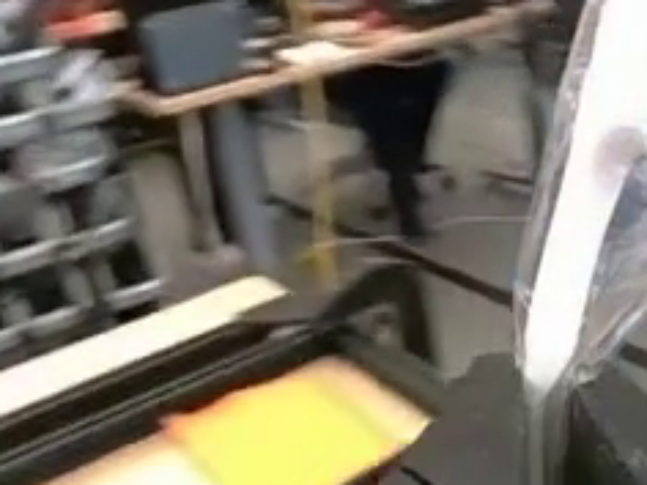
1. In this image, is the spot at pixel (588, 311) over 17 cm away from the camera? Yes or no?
no
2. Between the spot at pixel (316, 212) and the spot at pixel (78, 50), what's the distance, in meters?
1.562 m
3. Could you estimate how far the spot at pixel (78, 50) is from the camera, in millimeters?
2090 mm
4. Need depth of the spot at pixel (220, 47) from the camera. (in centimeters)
216.4 cm
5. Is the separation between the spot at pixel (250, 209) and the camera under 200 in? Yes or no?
yes
